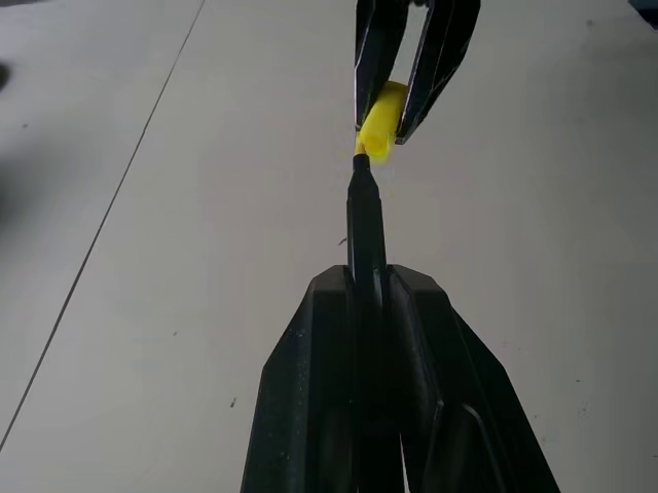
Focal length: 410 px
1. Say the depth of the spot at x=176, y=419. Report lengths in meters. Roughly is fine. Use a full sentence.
Along the camera's viewing axis, the spot at x=176, y=419 is 0.18 meters out.
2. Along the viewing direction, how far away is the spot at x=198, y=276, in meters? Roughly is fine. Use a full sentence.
Looking through the camera, the spot at x=198, y=276 is about 0.23 meters away.
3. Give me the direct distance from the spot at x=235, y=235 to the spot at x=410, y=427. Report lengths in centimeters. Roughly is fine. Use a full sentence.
The distance of the spot at x=235, y=235 from the spot at x=410, y=427 is about 19 centimeters.
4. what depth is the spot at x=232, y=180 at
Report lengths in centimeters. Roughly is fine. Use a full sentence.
Along the camera's viewing axis, the spot at x=232, y=180 is 27 centimeters out.
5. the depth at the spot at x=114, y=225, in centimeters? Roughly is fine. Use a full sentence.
In camera coordinates, the spot at x=114, y=225 has a depth of 26 centimeters.
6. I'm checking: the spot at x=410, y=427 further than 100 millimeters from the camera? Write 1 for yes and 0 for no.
0
